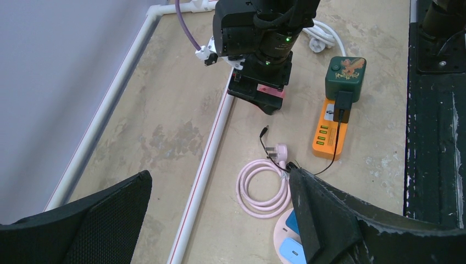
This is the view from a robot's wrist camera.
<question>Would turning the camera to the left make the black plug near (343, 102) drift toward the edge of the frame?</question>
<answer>yes</answer>
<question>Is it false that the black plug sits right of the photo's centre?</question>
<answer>no</answer>
